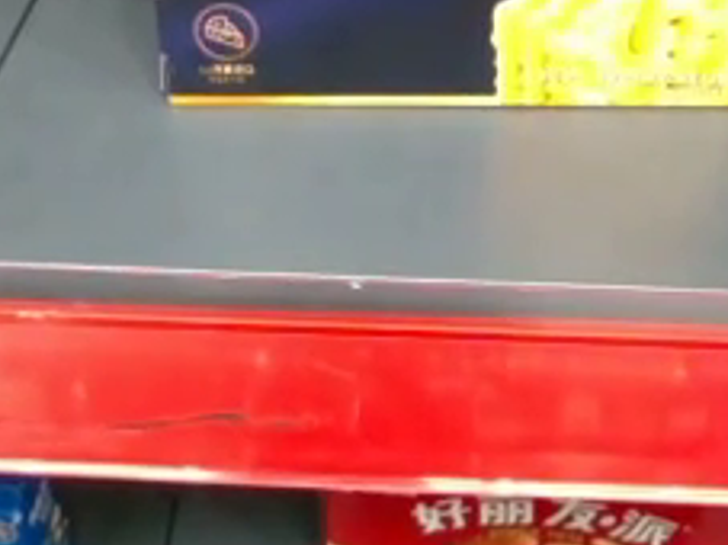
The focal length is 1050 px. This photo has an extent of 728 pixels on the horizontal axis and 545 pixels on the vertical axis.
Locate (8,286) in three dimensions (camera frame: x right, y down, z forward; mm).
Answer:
(-80, 3, 230)

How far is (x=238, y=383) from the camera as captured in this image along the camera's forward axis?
0.232m

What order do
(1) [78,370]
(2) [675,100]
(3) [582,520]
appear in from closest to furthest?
(1) [78,370]
(2) [675,100]
(3) [582,520]

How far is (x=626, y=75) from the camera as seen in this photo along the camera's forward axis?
285 millimetres

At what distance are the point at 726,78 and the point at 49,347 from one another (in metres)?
0.189

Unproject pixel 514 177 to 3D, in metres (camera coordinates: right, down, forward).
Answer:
(0.037, -0.024, 0.264)

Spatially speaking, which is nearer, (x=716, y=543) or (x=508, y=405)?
(x=508, y=405)

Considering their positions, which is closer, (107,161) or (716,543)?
(107,161)

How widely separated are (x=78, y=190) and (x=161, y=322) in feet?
0.150

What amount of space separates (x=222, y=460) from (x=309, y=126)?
9.2 centimetres

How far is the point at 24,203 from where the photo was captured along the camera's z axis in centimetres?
24.4

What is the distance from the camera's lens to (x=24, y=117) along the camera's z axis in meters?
0.273

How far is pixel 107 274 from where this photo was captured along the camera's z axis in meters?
0.229

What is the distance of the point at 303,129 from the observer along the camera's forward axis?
10.84 inches

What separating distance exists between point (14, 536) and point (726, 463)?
39.6 centimetres

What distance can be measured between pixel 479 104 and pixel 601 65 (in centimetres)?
3.4

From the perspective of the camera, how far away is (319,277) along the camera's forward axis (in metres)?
0.231

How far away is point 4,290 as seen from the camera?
231 millimetres

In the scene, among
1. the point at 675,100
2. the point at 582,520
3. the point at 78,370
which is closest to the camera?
the point at 78,370

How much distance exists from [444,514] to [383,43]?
36.6 cm

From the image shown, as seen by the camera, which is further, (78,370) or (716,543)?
(716,543)

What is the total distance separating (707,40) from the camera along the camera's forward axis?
0.278 metres

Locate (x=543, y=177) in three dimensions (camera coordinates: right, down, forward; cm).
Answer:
(4.4, -2.4, 26.4)
